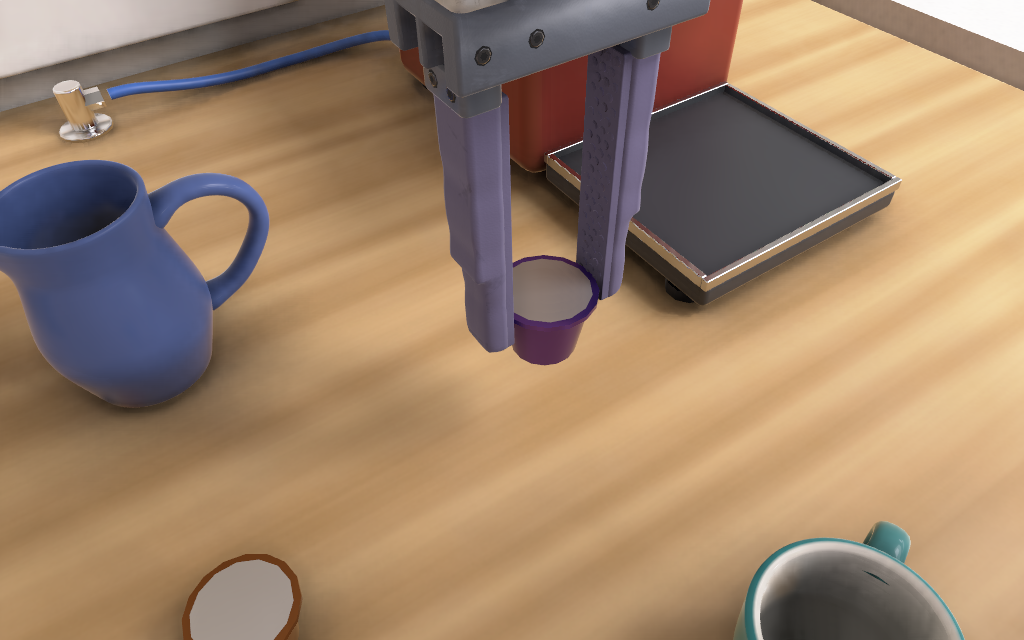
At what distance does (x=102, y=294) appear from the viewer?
0.30 m

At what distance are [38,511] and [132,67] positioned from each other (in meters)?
0.40

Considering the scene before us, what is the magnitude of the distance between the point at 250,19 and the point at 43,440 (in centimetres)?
40.4

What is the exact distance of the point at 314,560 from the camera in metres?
0.29

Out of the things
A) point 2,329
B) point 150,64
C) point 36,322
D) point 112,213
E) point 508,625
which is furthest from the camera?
point 150,64

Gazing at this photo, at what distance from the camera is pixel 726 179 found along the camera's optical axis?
16.84 inches

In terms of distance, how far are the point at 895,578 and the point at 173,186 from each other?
12.23 inches

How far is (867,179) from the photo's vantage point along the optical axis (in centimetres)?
42.5

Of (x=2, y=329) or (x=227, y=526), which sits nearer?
(x=227, y=526)

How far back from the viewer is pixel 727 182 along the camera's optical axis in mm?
426

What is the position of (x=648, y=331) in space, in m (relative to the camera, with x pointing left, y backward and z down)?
(-0.070, -0.375, 0.006)

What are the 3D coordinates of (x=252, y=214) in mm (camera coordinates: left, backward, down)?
(121, -342, -49)

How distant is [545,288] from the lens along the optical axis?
10.82 inches

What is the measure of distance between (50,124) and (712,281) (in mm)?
479

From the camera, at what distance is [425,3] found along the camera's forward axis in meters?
0.17

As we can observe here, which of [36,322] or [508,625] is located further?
[36,322]

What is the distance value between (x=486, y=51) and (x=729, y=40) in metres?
0.36

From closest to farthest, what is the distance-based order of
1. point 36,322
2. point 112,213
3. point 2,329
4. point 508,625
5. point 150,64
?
point 508,625
point 36,322
point 112,213
point 2,329
point 150,64

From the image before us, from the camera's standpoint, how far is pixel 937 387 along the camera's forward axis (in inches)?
13.63

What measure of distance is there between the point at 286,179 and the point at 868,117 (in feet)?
1.31

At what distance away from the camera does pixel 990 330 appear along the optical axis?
37.0cm

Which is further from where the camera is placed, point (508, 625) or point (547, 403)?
point (547, 403)

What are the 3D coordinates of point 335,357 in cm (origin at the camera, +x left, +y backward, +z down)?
(8.8, -36.8, 1.9)
